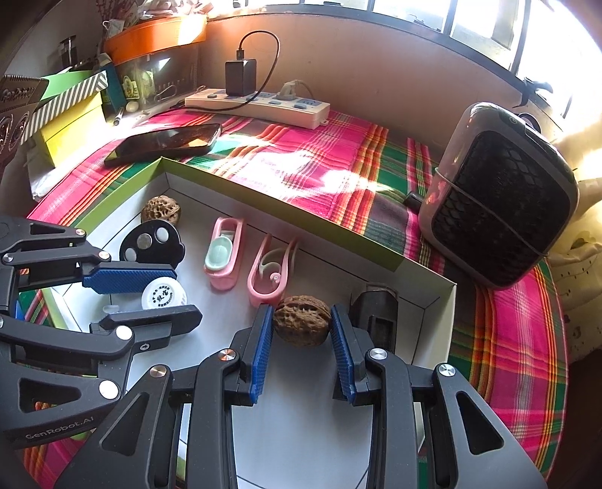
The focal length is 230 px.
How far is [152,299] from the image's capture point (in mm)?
106

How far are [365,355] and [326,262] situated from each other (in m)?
0.082

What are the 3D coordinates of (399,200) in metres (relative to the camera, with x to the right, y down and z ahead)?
(0.101, -0.052, 0.214)

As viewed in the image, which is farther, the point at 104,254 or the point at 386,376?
the point at 104,254

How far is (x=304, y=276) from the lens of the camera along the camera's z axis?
0.482 ft

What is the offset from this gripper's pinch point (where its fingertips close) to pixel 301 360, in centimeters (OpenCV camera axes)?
(0.0, 2.2, -1.4)

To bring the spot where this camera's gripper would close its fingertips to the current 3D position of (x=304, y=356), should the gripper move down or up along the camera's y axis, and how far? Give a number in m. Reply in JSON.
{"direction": "down", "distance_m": 0.020}

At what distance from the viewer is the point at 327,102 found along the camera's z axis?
383mm

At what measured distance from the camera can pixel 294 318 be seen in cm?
10.7

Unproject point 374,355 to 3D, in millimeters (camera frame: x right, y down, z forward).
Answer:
(28, 38, 76)

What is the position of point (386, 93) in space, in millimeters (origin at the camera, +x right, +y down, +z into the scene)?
(156, -286, 323)

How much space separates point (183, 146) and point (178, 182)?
8.0cm

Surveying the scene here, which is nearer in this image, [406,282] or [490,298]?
[406,282]

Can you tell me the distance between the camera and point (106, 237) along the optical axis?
0.139 m

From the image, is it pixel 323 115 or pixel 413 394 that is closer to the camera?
pixel 413 394

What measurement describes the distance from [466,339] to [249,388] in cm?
15.4

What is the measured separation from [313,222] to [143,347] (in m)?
0.113

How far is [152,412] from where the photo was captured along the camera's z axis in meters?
0.045

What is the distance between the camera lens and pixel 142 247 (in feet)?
0.400

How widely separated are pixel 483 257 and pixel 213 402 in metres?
0.191

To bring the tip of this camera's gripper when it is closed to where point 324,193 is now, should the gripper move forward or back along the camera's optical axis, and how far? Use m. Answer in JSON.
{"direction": "forward", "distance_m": 0.073}

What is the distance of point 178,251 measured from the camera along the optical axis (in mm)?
134

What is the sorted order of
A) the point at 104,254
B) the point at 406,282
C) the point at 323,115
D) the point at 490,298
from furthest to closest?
the point at 323,115 → the point at 490,298 → the point at 406,282 → the point at 104,254

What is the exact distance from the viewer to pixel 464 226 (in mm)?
139

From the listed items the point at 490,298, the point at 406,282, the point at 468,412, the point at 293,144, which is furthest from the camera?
the point at 293,144

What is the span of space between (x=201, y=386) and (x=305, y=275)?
9.8 cm

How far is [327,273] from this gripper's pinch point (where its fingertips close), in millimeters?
35
